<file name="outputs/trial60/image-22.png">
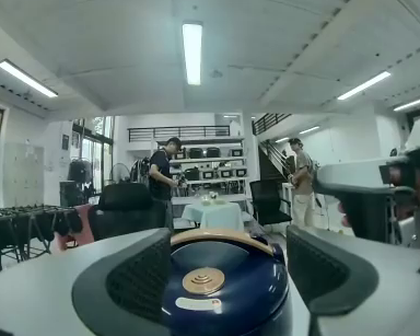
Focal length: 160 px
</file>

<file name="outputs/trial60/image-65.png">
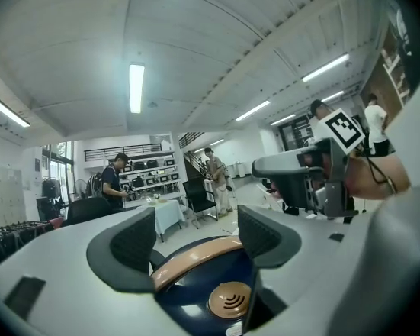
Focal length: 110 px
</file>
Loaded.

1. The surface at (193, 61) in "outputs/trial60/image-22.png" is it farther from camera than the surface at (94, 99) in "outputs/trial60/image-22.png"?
No.
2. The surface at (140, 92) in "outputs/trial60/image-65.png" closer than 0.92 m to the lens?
No.
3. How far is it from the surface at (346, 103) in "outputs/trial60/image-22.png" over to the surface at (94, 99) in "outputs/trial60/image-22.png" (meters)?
It's about 6.40 m.
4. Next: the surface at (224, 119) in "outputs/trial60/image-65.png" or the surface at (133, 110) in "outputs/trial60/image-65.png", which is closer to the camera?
The surface at (133, 110) in "outputs/trial60/image-65.png" is the nearer one.
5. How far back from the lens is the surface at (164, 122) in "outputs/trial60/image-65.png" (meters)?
Roughly 3.31 m.
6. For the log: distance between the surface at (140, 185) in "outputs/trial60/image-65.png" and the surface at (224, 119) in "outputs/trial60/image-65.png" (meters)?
Roughly 3.66 m in a straight line.
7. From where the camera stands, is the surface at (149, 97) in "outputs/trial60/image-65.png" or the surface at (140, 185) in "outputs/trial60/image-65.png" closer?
The surface at (149, 97) in "outputs/trial60/image-65.png", by the look of it.
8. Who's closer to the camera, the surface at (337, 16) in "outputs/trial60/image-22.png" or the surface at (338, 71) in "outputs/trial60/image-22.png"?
The surface at (337, 16) in "outputs/trial60/image-22.png", I think.
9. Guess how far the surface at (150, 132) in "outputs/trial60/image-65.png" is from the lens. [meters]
About 3.19 m.
